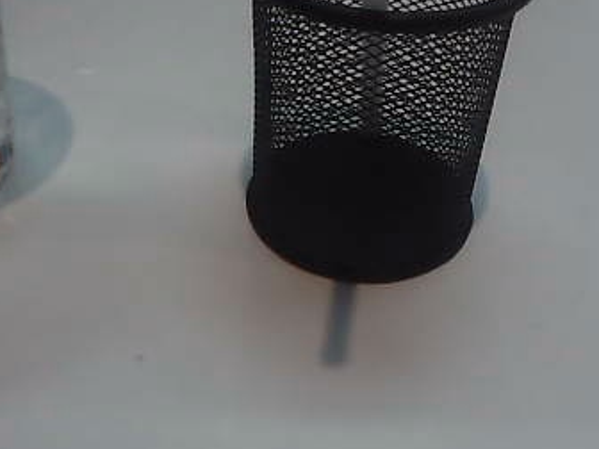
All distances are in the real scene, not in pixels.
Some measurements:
| est. distance the spot at pixel (104,218) to the spot at pixel (519,225) | 0.150 m. |
| est. distance the spot at pixel (184,264) to the spot at pixel (50,268) | 0.044 m. |
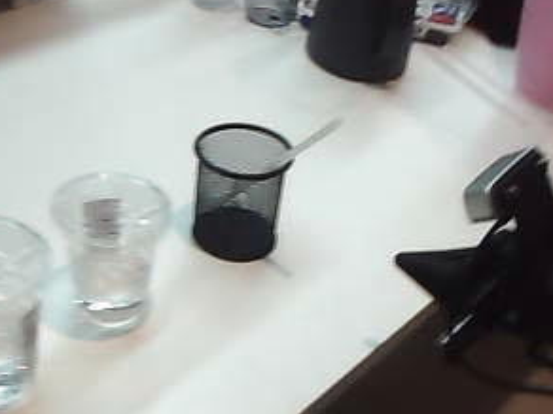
| est. distance the spot at pixel (288,309) to the spot at pixel (224,184) | 0.125 m. |
| est. distance the spot at pixel (442,189) to the spot at pixel (133,27) | 0.485 m. |
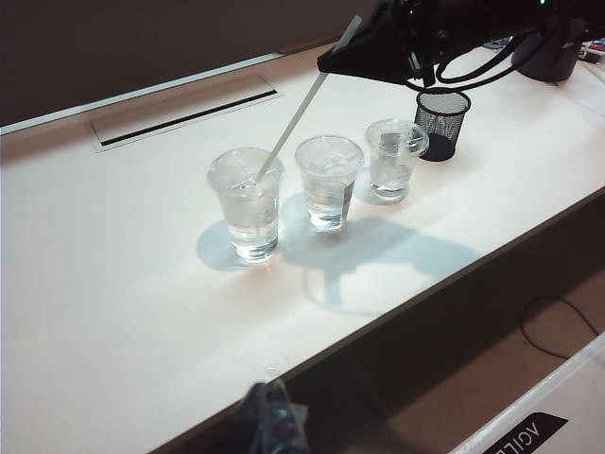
| est. distance the spot at pixel (260,295) to the large cup at (248,200) | 0.143 m. |
| est. distance the spot at pixel (560,433) to the spot at pixel (570,258) | 1.539 m. |
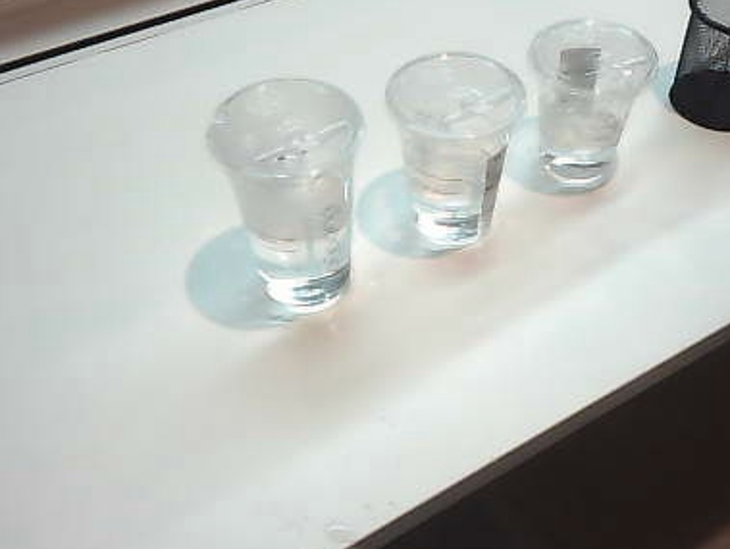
| est. distance the spot at pixel (324,445) to the spot at pixel (195,332) | 0.131 m. |
| est. distance the spot at pixel (322,106) to the spot at pixel (97,316) | 0.229 m. |
